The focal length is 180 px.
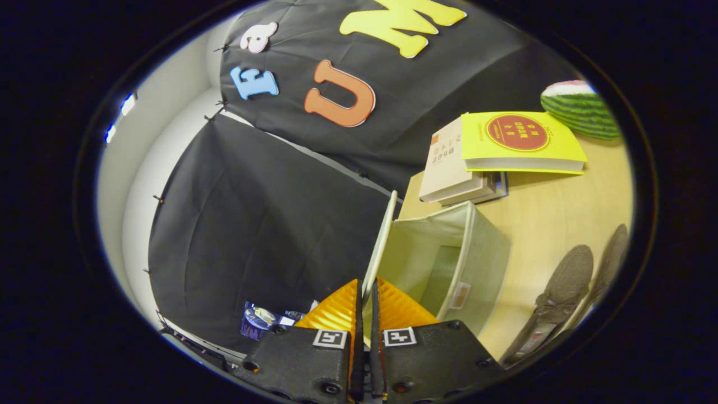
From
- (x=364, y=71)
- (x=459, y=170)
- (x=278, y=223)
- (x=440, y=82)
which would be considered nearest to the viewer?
(x=459, y=170)

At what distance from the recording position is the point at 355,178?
1.047 metres

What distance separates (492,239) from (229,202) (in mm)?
1162

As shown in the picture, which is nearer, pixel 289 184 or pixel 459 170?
pixel 459 170

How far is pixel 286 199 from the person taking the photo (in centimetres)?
94.5

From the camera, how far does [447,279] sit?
1.138 feet

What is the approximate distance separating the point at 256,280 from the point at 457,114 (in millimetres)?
1299

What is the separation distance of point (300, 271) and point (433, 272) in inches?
31.20

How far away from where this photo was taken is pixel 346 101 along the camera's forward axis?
615 mm

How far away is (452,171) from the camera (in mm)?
365

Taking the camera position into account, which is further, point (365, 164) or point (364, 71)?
point (365, 164)

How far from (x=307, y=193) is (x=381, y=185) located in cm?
43.0

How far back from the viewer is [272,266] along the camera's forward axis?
865 millimetres

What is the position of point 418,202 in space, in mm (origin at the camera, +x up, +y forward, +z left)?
(8, 709, -218)

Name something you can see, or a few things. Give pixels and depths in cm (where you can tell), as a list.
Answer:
- wooden table (549,213)
- pale green fabric storage box (477,252): 19.1 cm
- black cloth wall (263,224): 89.4 cm
- yellow book (519,140)

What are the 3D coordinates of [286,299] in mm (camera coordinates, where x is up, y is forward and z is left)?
(-645, 850, 456)

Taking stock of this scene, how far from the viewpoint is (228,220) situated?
0.816 m

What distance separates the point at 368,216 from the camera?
101.5 centimetres
